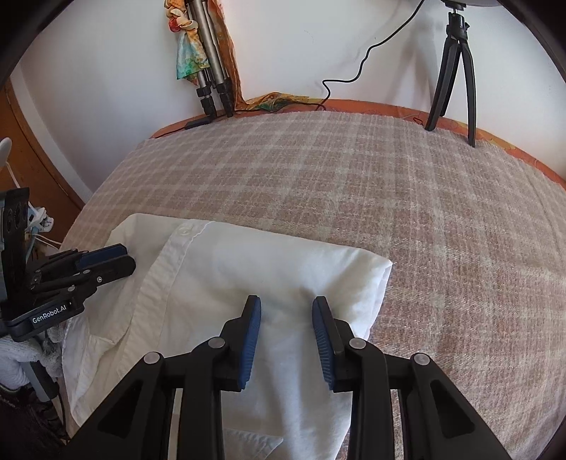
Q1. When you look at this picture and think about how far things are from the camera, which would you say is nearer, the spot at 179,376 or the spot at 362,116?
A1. It looks like the spot at 179,376 is nearer.

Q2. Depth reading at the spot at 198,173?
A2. It's roughly 24.9 cm from the lens.

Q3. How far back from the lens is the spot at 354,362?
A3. Approximately 7.0 cm.

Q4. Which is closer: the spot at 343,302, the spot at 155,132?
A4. The nearer one is the spot at 343,302.

